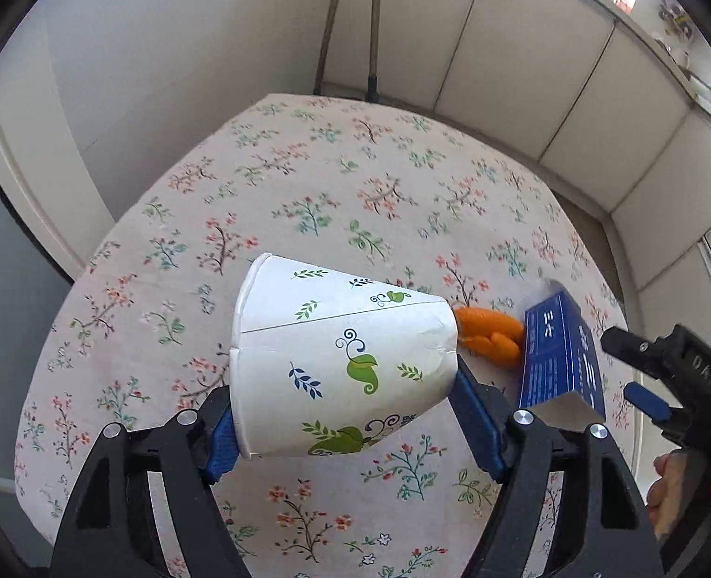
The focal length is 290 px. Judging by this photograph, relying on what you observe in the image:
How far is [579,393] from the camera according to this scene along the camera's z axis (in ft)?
0.394

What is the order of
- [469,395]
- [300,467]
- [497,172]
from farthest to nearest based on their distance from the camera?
[497,172], [300,467], [469,395]

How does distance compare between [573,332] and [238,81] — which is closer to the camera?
[573,332]

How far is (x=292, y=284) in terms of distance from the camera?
9.9 cm

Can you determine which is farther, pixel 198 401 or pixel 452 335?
pixel 198 401

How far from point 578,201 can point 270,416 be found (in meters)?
1.215

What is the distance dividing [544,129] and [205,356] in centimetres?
102.8

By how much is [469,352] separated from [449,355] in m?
0.118

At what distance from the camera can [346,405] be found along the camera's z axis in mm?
89

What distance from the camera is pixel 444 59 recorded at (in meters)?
0.612

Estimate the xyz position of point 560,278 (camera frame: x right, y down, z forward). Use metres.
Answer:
(0.230, -0.011, 0.262)

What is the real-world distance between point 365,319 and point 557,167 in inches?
41.46

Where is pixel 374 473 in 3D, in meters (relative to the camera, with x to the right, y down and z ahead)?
(0.012, 0.115, 0.154)

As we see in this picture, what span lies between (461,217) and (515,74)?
72.7cm

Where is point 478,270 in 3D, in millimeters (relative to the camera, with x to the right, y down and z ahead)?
(111, -17, 245)

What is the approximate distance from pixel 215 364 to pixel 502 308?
232 mm

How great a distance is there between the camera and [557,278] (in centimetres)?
26.2

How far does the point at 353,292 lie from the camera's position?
0.105 meters

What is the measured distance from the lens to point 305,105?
1.100ft

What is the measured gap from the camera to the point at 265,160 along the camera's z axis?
0.269m

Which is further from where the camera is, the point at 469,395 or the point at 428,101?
the point at 428,101

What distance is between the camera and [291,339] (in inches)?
3.45

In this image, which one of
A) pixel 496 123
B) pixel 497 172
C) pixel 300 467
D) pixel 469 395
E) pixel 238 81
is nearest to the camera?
pixel 469 395
